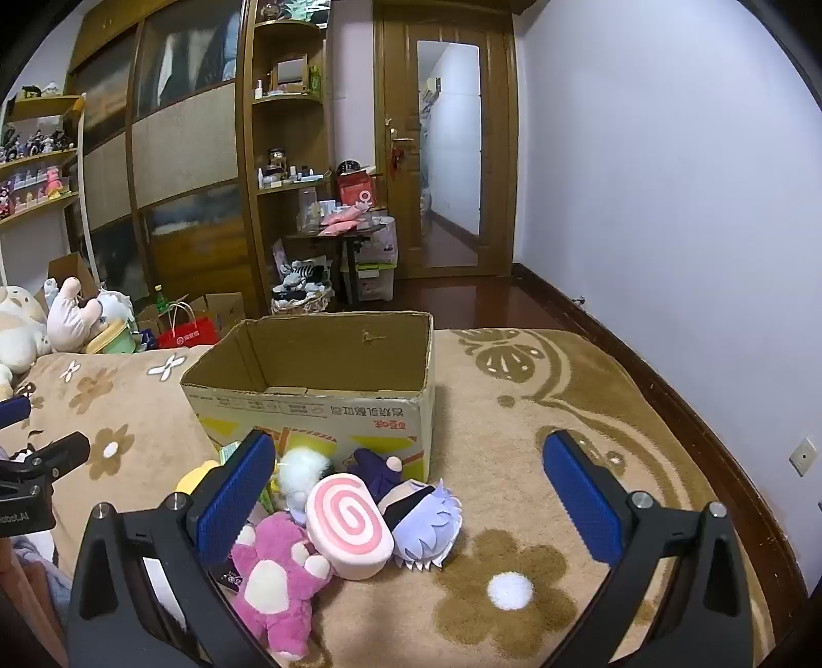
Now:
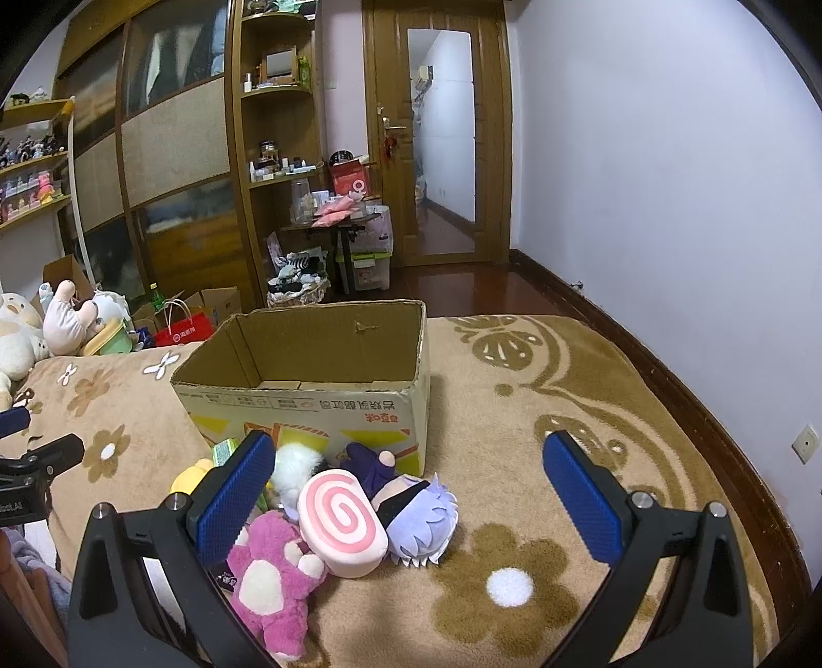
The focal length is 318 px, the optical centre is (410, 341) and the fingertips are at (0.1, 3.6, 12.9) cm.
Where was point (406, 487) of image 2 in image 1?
[412, 492]
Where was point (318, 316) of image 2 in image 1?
[326, 325]
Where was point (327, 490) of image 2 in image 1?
[335, 494]
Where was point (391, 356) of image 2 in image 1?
[398, 365]
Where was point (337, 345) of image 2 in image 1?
[345, 354]
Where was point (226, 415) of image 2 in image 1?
[235, 419]
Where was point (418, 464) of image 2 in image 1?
[423, 471]
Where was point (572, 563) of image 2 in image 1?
[570, 568]
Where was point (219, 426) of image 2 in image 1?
[227, 429]
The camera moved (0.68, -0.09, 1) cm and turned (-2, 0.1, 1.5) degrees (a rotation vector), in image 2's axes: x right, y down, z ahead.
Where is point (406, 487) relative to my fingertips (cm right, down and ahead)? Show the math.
Match in image 1: (412, 492)
Lens distortion: small
With the camera's turn undone = (412, 492) rotated by (2, -0.1, -1.5) degrees = (415, 479)
Disparity in x = 415 - 406 = 9 px, too small to triangulate
Depth by eye ≈ 21.5 cm
Right of the camera ≈ -0.3 cm
Down from the camera ≈ 10.7 cm
From the fingertips = (right, down, depth) - fingertips = (-0.3, 10.7, 21.5) - (0.1, 3.6, 12.9) = (-0.4, 7.1, 8.6) cm
Between the fingers? no
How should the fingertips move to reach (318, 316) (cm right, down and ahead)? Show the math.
Match in image 1: (326, 325)
Lens distortion: small
With the camera's turn undone = (326, 325) rotated by (2, -0.1, -1.5) degrees = (325, 316)
Disparity in x = 325 - 318 = 7 px, too small to triangulate
Depth by eye ≈ 35.6 cm
Right of the camera ≈ -10.6 cm
Down from the camera ≈ -2.8 cm
From the fingertips = (right, down, depth) - fingertips = (-10.6, -2.8, 35.6) - (0.1, 3.6, 12.9) = (-10.7, -6.4, 22.7) cm
Between the fingers? no
